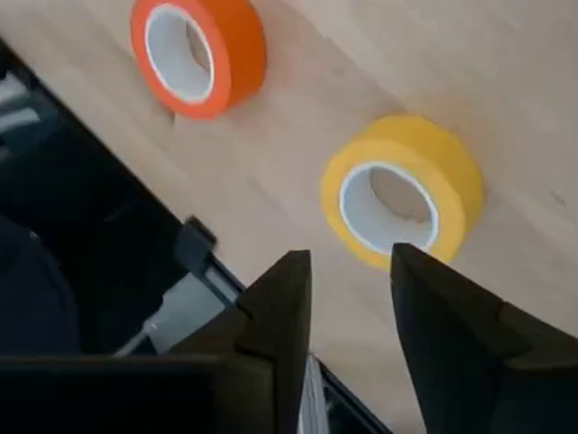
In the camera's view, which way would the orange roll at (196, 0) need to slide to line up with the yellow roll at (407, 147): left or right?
Right
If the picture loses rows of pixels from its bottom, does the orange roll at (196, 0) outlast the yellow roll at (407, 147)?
Yes
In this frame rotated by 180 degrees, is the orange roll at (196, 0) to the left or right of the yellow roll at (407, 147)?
Right
